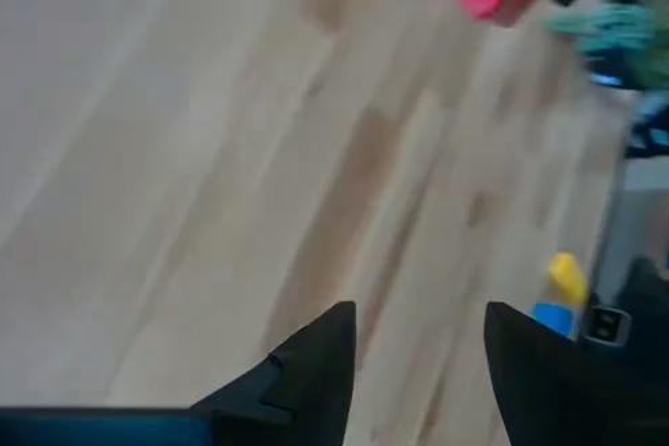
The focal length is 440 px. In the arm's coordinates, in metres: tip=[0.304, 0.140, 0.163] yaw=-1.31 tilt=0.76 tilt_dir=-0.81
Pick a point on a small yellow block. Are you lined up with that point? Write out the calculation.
Small yellow block: pixel (564, 270)
Spot straight below the gripper: (200, 279)
Error right in the picture ≈ 0.405 m
Error up in the picture ≈ -0.011 m (measured parallel to the ground, though from here the point appears above the landing spot)
Picture right, in the arm's axes = (cos(yaw), sin(yaw)) = (cos(-1.31), sin(-1.31)) = (0.258, -0.966)
Picture up, in the arm's axes = (-sin(yaw), cos(yaw)) = (0.966, 0.258)
Move = error right × picture right + error up × picture up = 0.405 × (0.258, -0.966) + (-0.011) × (0.966, 0.258) = (0.094, -0.394) m
Goal = tip + move = (0.304, 0.140) + (0.094, -0.394) = (0.398, -0.254) m
Length of the move = √(0.094² + (-0.394)²) = 0.405 m
Lined up (within 0.02 m)? 0.405 ≥ 0.02, so no
